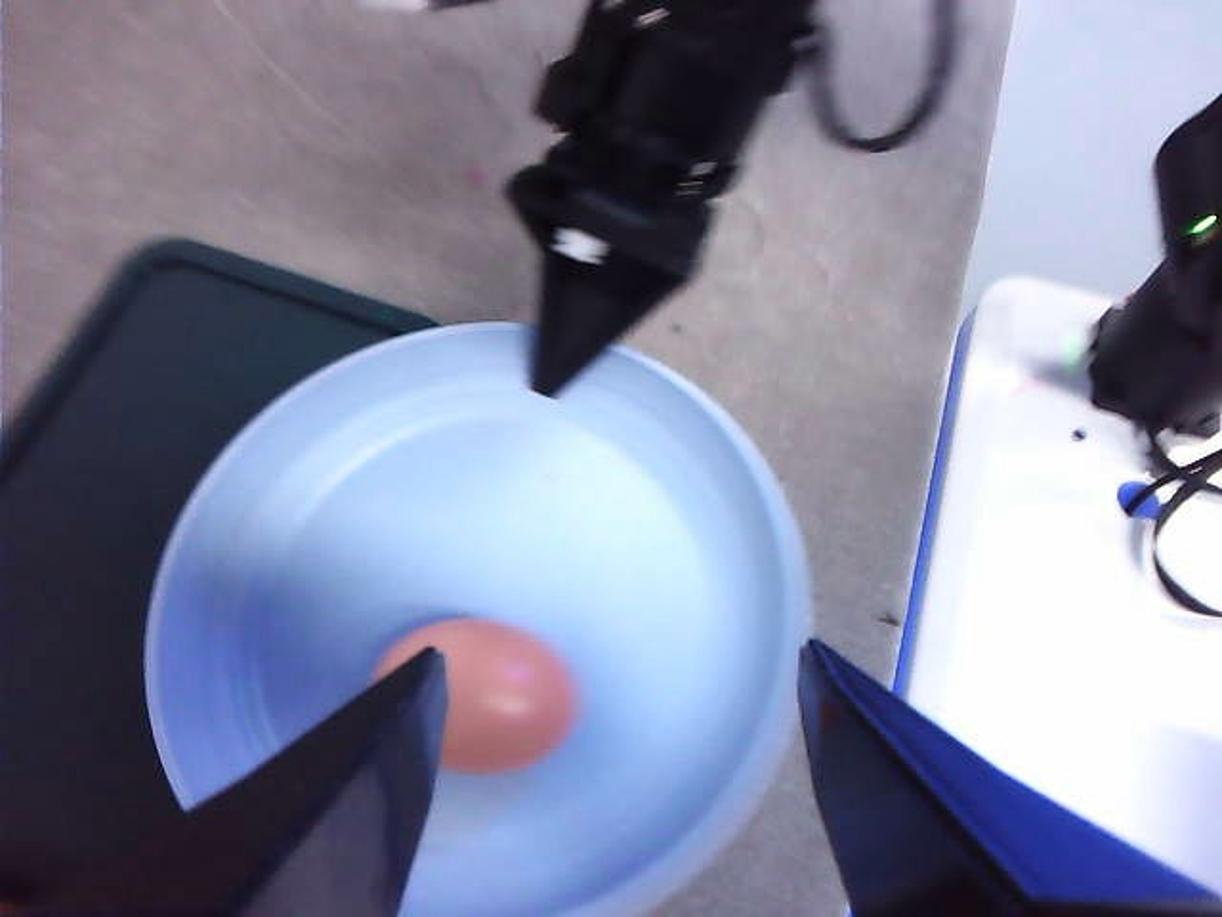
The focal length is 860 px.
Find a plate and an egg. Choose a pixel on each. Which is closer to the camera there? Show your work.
Plate: pixel (632, 518), depth ≈ 30.0 cm
Egg: pixel (485, 692), depth ≈ 25.9 cm
Compare the depths: 25.9 < 30.0
Answer: egg
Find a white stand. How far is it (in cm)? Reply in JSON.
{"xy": [1070, 633], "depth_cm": 36.0}
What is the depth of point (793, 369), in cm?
41.4
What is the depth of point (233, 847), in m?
0.075
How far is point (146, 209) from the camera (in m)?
0.433
